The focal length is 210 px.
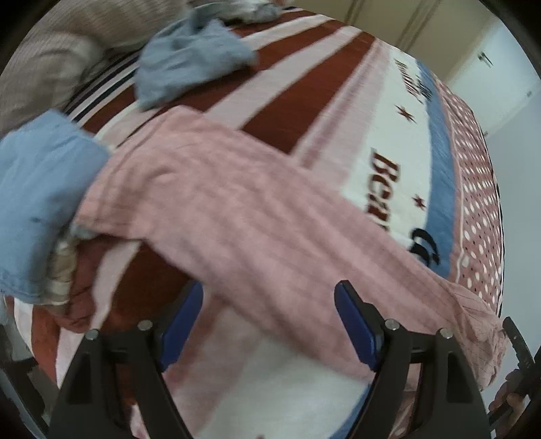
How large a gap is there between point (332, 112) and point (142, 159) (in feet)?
0.89

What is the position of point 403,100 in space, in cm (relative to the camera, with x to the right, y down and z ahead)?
(31.6, -29.9, 34.2)

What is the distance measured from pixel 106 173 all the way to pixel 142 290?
11.5cm

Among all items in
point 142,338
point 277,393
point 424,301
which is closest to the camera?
point 142,338

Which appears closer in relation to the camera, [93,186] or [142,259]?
[93,186]

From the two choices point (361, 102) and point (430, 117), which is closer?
point (361, 102)

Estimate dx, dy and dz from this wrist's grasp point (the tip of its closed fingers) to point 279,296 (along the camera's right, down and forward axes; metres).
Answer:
(0.009, 0.025, 0.042)

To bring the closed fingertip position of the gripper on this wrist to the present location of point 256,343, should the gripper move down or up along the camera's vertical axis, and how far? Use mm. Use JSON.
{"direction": "down", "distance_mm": 73}

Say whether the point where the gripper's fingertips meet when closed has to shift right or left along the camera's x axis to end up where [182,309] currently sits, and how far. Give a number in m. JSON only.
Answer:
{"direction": "left", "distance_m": 0.040}

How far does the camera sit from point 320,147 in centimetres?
24.9

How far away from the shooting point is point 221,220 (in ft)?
0.61

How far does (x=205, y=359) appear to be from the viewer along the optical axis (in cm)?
15.6

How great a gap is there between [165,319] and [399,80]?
678 mm

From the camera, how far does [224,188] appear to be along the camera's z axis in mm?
203

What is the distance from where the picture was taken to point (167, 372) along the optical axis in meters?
0.14

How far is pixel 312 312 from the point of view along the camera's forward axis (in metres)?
0.17

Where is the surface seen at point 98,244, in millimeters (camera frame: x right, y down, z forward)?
(-188, 19, 170)

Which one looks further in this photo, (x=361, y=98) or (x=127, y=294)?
(x=361, y=98)

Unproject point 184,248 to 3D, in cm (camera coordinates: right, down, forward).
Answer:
(-7.0, 1.8, 15.9)

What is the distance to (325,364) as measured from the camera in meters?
0.17

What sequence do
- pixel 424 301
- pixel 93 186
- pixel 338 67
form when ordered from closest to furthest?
pixel 93 186 < pixel 424 301 < pixel 338 67

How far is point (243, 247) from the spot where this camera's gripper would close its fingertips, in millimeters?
58

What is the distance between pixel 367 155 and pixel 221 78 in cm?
26.6

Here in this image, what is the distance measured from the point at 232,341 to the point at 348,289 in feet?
0.40

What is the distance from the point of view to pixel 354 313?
8.5 cm

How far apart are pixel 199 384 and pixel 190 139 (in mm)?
269

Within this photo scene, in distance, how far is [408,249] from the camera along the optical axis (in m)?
0.22
